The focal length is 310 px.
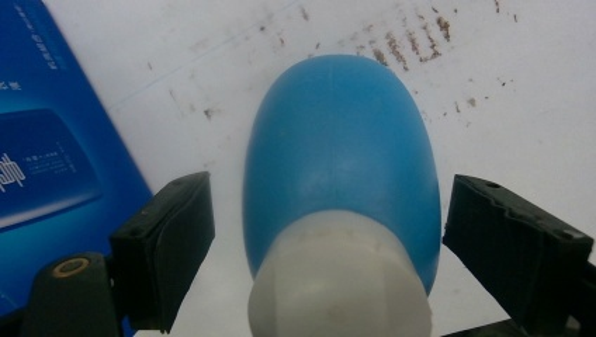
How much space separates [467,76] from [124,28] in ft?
0.836

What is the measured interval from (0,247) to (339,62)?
7.34 inches

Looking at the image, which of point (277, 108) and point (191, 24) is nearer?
point (277, 108)

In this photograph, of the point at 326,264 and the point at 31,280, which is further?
the point at 31,280

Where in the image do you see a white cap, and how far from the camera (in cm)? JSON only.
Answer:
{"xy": [340, 288], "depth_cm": 4.1}

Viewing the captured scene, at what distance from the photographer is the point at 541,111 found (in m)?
0.209

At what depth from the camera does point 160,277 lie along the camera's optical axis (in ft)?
0.223

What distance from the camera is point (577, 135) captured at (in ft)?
0.691

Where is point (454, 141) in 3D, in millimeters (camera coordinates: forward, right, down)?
(222, 114, -20)

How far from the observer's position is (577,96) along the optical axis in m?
0.204

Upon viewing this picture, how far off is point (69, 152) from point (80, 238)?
5.9 centimetres

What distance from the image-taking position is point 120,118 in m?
0.251

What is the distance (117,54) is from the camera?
237mm

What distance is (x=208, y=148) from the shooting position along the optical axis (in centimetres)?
24.8

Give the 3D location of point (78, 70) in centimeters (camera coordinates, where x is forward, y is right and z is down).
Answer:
(23.8, -17.3, -7.7)

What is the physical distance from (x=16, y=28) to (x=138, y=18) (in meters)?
0.075

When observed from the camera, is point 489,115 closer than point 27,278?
No

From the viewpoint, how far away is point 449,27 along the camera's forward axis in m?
0.204
